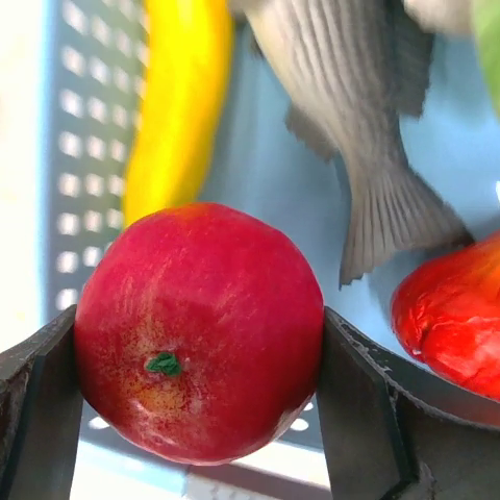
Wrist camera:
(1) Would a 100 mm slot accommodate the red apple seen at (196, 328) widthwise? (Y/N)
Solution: Y
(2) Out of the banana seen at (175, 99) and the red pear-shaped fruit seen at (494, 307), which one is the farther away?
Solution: the banana
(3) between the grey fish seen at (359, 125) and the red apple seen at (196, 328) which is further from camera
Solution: the grey fish
